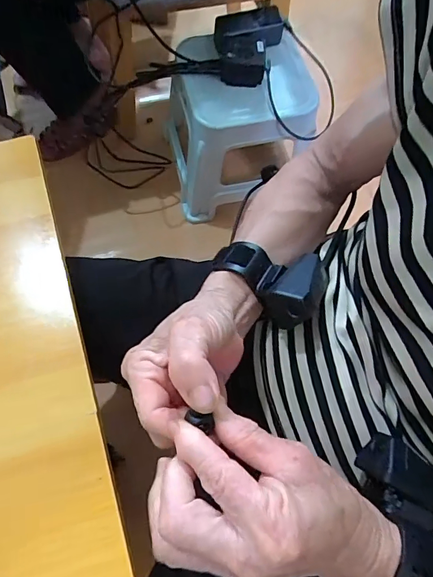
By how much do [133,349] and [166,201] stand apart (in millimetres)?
753

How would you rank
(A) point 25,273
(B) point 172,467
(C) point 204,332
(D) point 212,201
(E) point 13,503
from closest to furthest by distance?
(B) point 172,467 → (C) point 204,332 → (E) point 13,503 → (A) point 25,273 → (D) point 212,201

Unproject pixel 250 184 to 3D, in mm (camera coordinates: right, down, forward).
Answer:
(72, -227, 885)

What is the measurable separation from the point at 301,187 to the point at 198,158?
489 mm

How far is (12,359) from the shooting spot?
33.7 cm

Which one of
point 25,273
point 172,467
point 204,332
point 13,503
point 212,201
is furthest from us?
point 212,201

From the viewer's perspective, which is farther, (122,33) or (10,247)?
(122,33)

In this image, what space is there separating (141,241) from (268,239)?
65.7 centimetres

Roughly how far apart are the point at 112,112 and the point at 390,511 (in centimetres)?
104.8

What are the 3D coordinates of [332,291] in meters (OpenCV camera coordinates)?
(0.095, 0.002, 0.338)

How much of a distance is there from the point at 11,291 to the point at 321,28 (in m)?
1.253

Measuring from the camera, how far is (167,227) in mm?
975

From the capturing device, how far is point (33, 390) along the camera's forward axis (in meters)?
0.328

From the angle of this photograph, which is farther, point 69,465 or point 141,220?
point 141,220

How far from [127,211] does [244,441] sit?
82.2 cm

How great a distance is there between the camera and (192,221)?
0.973 metres

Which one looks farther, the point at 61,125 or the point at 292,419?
the point at 61,125

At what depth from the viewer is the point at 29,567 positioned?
276mm

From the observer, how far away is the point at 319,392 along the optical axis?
0.319 meters

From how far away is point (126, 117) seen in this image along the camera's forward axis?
1.073 m

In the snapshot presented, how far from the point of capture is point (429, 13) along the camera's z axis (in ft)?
0.763

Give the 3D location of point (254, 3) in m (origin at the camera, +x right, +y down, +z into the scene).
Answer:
(0.076, -0.590, 0.839)

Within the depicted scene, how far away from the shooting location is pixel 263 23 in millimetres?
797
